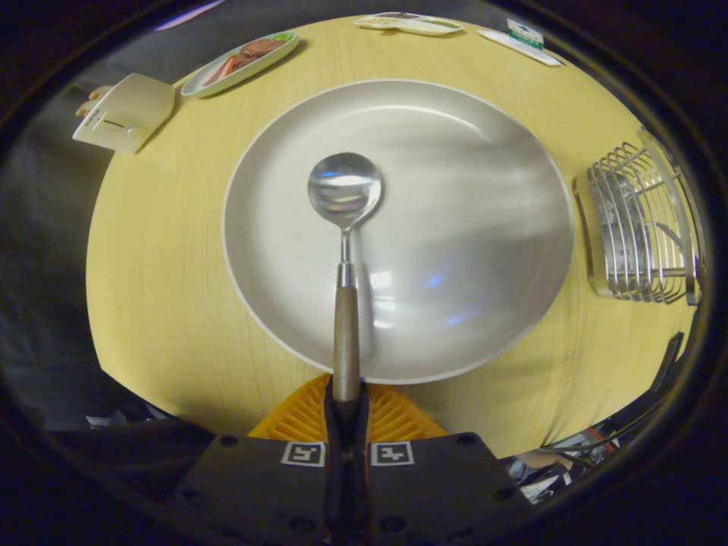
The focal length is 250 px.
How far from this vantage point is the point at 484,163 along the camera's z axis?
13.7 centimetres

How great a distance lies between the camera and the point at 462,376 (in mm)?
138

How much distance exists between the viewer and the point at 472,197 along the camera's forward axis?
5.48 inches

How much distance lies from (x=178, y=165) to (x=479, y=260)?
328 millimetres

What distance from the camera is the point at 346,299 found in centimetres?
11.8

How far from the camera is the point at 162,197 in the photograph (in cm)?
20.8

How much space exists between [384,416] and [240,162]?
0.634 feet

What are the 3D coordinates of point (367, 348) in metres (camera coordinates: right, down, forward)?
(0.002, 0.050, 0.137)

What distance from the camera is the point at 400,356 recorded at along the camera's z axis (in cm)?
12.9

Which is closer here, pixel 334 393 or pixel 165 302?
pixel 334 393

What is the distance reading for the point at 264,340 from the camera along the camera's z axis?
16.6cm

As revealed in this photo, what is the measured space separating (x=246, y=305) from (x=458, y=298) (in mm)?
122

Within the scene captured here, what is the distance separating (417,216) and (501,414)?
0.167 meters

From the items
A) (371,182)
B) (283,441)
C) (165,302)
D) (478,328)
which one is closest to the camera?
(283,441)

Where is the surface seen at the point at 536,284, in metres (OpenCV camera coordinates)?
(0.095, 0.006, 0.113)

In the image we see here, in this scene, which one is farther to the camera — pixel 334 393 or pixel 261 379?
pixel 261 379

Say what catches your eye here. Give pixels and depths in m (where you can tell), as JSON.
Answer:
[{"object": "packet", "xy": [522, 39]}, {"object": "green-rimmed oval dish", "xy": [240, 62]}, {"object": "large white plate", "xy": [467, 190], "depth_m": 0.140}, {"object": "round yellow table", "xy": [163, 287], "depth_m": 0.194}, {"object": "spoon", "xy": [346, 227], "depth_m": 0.145}, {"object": "cream card holder", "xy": [126, 112]}]

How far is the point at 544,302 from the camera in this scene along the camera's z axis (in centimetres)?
10.2
